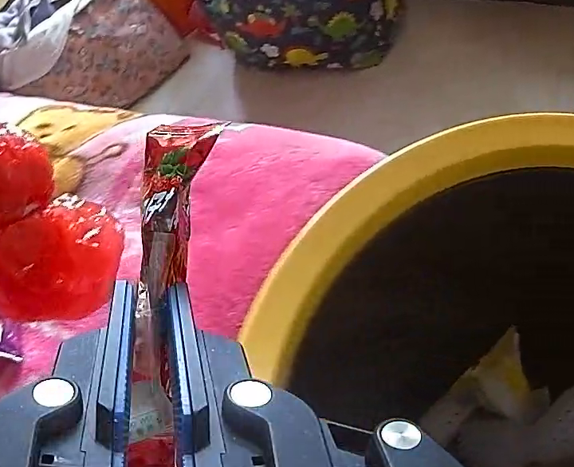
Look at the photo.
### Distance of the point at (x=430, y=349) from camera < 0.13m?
No.

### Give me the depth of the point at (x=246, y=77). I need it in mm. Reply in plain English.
From the viewpoint of this photo, the point at (x=246, y=77) is 1320mm away.

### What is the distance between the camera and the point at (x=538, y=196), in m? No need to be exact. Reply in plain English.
The point at (x=538, y=196) appears at a camera distance of 0.24m.

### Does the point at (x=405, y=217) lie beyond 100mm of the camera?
Yes.

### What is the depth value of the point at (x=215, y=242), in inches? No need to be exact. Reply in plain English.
The distance between the lens and the point at (x=215, y=242) is 11in.

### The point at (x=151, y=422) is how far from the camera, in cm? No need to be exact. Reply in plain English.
The camera sees the point at (x=151, y=422) at a depth of 10cm.

